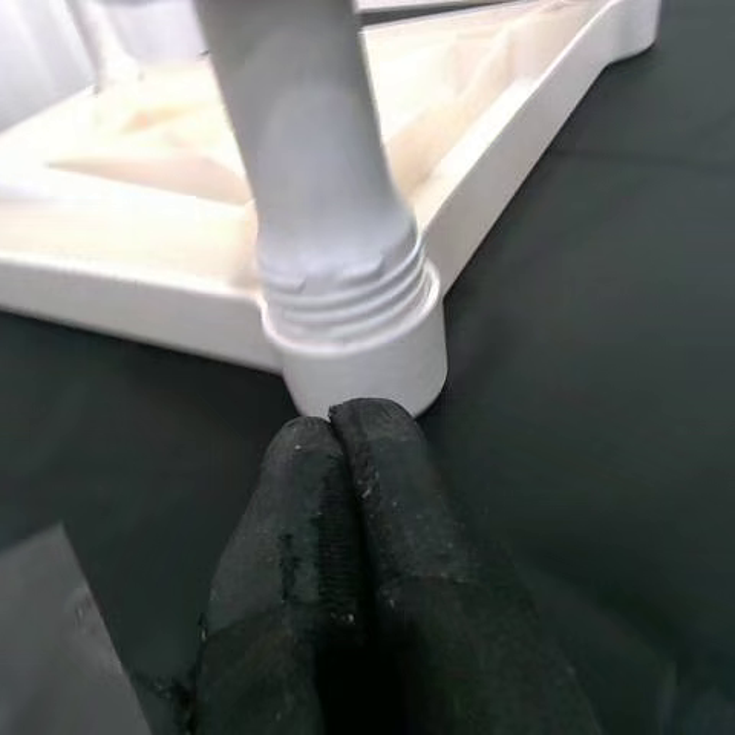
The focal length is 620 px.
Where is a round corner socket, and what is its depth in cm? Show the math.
Location: (397, 366)
Edge pixels: (285, 378), (444, 332)
Apparent size = √((444 − 285)² + (378 − 332)²) = 166 px
True size ≈ 4.2 cm
Distance from the camera = focal length × true size ÷ apparent size = 620 × 4.2 ÷ 166 = 15.7 cm
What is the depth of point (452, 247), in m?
0.200
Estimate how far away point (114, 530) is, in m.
0.169
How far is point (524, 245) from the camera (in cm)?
21.7
